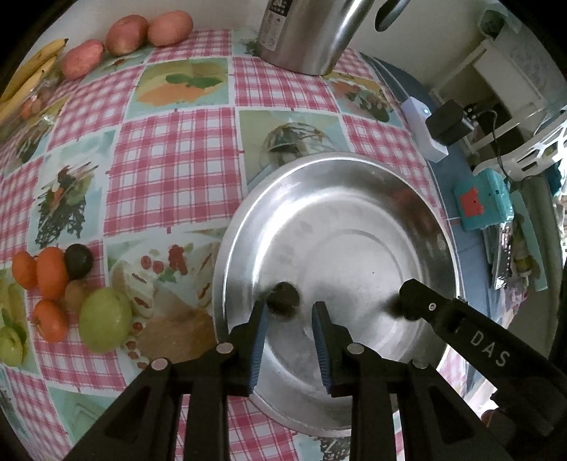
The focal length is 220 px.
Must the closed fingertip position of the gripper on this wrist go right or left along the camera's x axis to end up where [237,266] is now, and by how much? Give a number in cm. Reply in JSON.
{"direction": "left", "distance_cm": 3.2}

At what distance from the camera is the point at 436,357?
0.529 ft

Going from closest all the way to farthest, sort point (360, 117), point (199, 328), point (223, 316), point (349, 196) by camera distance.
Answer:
point (223, 316)
point (199, 328)
point (349, 196)
point (360, 117)

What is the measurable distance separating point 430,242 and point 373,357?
0.184 m

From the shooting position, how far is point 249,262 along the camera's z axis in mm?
151

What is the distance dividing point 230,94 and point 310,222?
0.546ft

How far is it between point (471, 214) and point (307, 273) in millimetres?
277

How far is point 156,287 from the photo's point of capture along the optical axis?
13.7 centimetres

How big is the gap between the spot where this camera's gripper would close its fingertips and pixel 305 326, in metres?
0.042

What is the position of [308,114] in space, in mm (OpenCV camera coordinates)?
(23, -149, 207)

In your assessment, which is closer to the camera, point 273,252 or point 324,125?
point 273,252

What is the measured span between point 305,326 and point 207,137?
7.23 inches

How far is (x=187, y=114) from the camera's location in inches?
6.65

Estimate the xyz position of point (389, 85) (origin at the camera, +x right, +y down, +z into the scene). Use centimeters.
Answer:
(19.0, -30.5, 28.6)

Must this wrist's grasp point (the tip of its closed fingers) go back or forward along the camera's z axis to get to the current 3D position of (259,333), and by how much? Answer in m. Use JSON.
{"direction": "back", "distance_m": 0.041}

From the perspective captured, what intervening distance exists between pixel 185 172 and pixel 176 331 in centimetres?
12.6

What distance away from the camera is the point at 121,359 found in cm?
11.6

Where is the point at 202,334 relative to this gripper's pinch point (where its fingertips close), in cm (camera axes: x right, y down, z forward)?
(-6.1, 2.6, 1.0)

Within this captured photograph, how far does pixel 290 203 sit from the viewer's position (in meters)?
0.166

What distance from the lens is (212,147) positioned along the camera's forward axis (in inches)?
6.67

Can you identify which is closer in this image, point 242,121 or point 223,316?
point 223,316

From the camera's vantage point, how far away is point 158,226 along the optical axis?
0.477 feet

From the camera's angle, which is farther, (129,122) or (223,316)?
(129,122)

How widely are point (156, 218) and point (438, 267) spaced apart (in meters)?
0.272

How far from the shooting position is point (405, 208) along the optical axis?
197 mm

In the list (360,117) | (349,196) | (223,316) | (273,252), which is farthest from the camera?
(360,117)

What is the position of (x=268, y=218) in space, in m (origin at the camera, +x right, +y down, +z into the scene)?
(-0.014, -0.022, 0.156)
